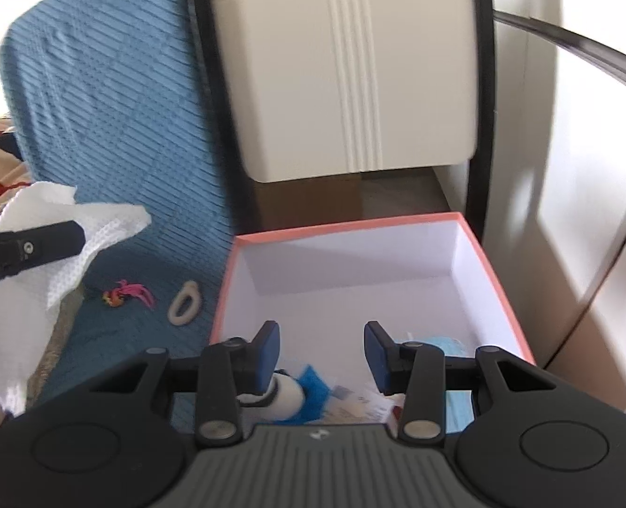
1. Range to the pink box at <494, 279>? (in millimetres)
343 mm.
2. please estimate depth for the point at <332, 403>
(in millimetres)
327 mm.
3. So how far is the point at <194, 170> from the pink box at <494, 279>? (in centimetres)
38.3 cm.
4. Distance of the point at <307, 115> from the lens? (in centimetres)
38.3 cm.
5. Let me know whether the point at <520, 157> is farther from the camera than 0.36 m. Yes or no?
Yes.
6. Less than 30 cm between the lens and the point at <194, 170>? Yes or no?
No.
